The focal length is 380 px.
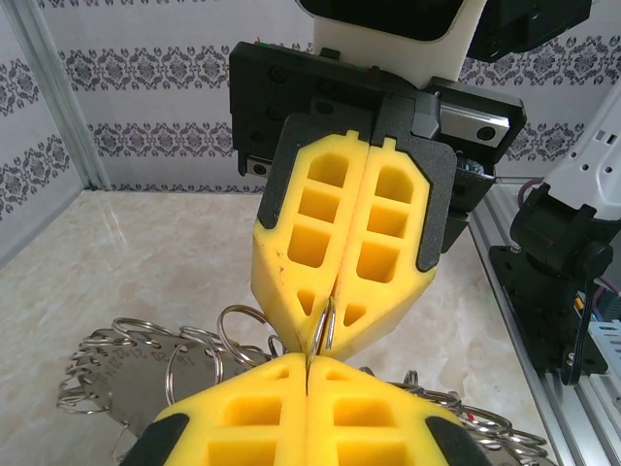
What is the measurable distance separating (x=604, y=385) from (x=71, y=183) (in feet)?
2.940

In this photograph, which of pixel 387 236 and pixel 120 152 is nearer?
pixel 387 236

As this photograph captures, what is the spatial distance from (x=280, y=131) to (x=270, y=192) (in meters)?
0.047

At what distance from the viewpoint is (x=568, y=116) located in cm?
63.1

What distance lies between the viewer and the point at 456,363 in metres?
0.408

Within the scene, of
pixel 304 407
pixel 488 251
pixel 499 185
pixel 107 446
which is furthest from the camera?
pixel 499 185

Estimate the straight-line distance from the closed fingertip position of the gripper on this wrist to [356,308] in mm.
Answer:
21

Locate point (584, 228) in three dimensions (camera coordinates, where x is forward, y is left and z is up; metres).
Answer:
(0.355, -0.264, 0.007)

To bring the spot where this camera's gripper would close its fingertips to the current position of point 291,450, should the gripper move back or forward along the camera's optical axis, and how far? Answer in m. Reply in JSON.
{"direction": "back", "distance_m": 0.038}

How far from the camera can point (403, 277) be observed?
10.0cm

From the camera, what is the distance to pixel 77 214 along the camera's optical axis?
2.238ft

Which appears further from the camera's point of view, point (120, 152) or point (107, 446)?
point (120, 152)

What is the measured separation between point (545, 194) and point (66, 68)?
78.6 cm

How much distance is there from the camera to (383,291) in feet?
0.324

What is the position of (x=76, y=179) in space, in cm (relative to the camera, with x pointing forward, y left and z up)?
(77.2, 46.5, 11.6)

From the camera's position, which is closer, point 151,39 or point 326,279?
point 326,279

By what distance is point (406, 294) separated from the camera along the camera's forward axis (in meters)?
0.099

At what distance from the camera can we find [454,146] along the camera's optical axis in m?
0.141

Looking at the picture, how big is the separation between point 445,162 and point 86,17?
29.15 inches

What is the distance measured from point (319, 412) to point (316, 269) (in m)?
0.040

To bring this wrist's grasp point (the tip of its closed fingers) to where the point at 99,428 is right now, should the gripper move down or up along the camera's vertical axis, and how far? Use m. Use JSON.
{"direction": "down", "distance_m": 0.153}

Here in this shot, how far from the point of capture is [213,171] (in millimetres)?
777

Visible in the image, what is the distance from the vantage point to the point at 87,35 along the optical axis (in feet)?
2.121

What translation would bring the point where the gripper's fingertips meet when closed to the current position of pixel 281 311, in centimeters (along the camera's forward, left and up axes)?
(0.7, 0.7, 1.4)

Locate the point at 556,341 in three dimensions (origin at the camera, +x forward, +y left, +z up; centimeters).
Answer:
(41.1, -27.5, -11.4)

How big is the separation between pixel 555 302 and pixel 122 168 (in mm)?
793

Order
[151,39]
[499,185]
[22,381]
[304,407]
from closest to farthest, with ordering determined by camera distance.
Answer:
1. [304,407]
2. [22,381]
3. [151,39]
4. [499,185]
